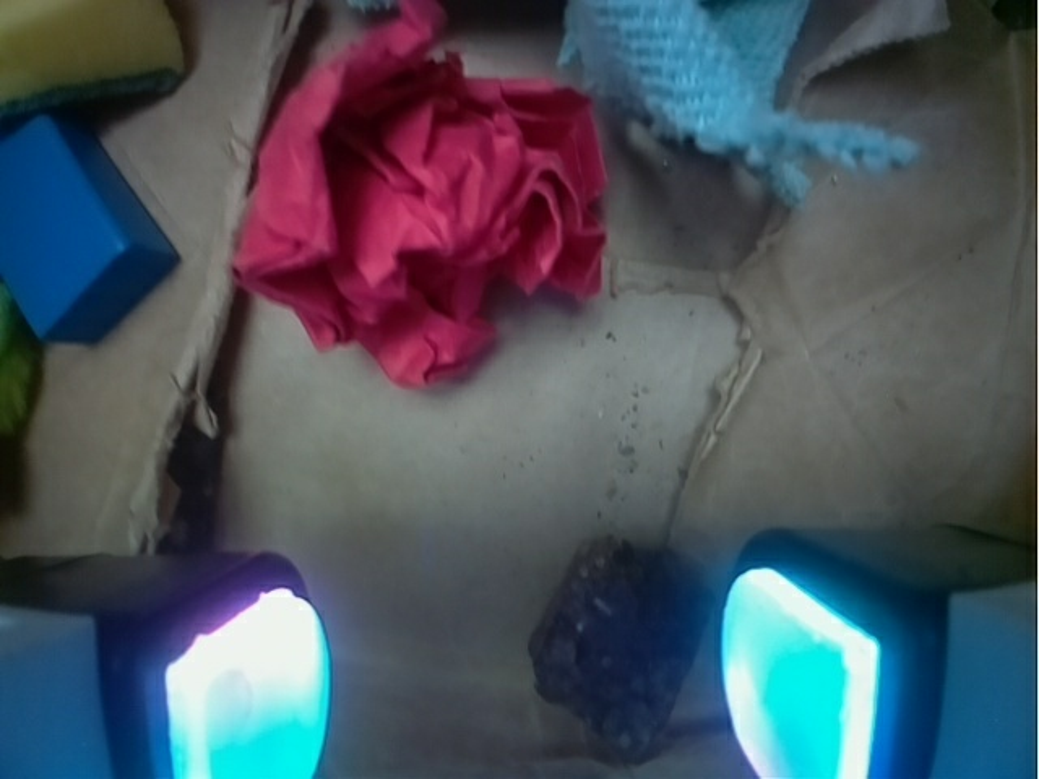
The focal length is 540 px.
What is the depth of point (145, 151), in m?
0.12
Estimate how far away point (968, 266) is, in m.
0.10
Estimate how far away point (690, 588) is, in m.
0.11
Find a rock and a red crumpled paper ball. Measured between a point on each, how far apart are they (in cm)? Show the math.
Rock: at (620, 648), depth ~ 9.7 cm
Red crumpled paper ball: at (431, 203), depth ~ 6.9 cm
Difference across the image ~ 7.8 cm
Depth difference = 9.7 - 6.9 = 2.8 cm
Distance = sqrt(difference across the image**2 + depth difference**2) = sqrt(7.8**2 + 2.8**2) = 8.3 cm
